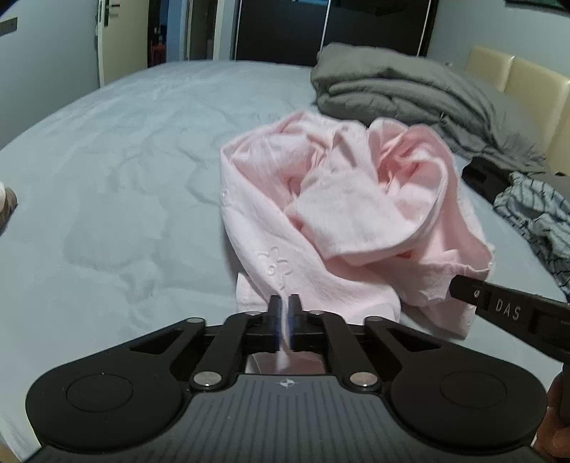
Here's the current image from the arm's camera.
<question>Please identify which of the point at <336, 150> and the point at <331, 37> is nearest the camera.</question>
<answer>The point at <336, 150></answer>
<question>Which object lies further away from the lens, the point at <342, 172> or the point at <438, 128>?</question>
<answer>The point at <438, 128></answer>
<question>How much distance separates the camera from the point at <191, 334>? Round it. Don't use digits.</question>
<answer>Eight centimetres</answer>
